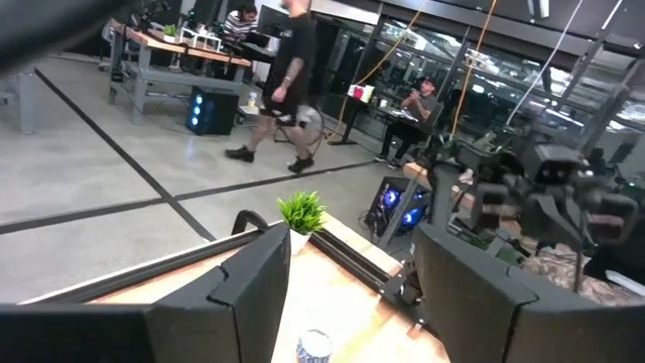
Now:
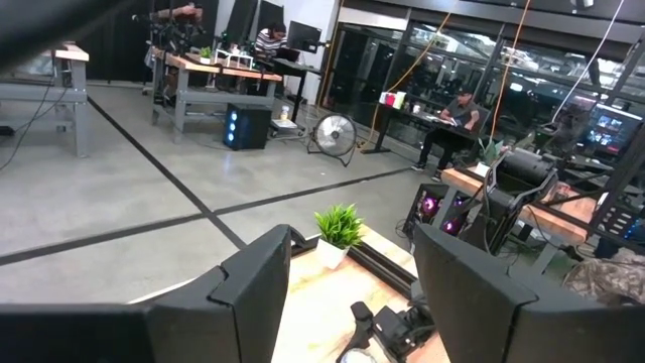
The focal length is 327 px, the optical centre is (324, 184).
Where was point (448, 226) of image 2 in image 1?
[408, 218]
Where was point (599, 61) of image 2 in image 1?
[551, 69]
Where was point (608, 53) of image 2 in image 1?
[559, 63]
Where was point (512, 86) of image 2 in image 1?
[474, 87]
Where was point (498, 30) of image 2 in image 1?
[463, 32]
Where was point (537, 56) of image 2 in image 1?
[498, 61]
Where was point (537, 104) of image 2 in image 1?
[496, 106]
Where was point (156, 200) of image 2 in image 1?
[112, 182]
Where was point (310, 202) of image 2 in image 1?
[275, 190]
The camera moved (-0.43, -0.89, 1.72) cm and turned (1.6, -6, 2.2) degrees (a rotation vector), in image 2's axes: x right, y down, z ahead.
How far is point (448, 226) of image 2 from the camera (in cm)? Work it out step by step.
Same point in image 1: (408, 218)
Lens distortion: small
Without the rotation = (408, 218) rotated by (-1.6, 6, -2.2) degrees = (447, 225)
Shift in x = 447 - 448 = -1 px, too small to triangulate
Depth ~ 258.6 cm
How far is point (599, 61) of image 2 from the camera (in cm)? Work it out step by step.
Same point in image 1: (551, 69)
Lens distortion: small
Without the rotation = (551, 69) rotated by (-1.6, 6, -2.2) degrees = (598, 60)
Shift in x = 598 - 599 = -1 px, too small to triangulate
Depth ~ 370.5 cm
